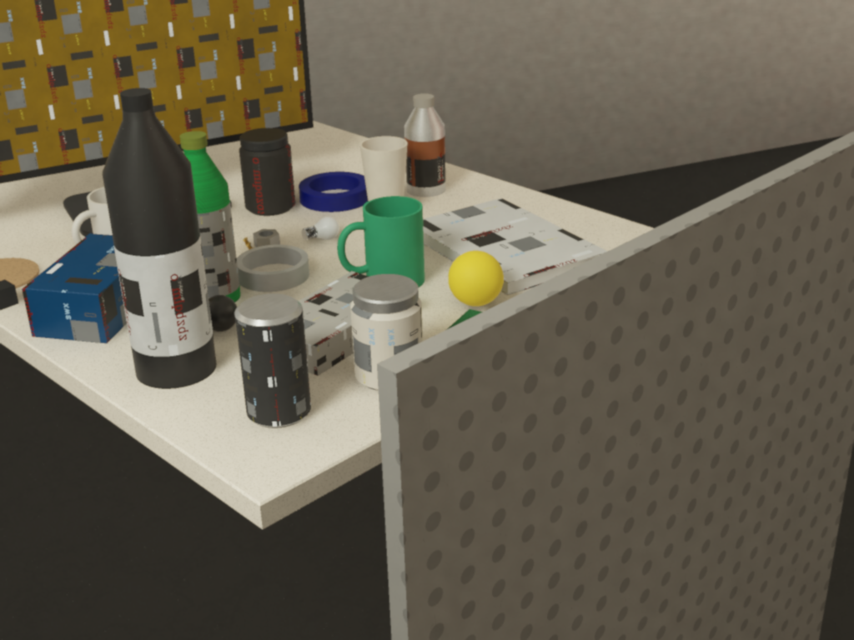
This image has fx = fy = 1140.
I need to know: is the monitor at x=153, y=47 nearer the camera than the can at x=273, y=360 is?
No.
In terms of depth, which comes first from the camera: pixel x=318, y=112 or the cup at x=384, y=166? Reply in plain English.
The cup at x=384, y=166 is closer to the camera.
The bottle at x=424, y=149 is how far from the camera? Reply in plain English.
Depth: 1.66 m.
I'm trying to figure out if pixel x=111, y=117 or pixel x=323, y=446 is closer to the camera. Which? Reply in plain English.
Pixel x=323, y=446 is the nearer one.
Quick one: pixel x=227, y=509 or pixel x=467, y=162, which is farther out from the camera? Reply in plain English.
I think pixel x=467, y=162.
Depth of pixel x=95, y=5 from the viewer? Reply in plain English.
The depth is 1.53 m.
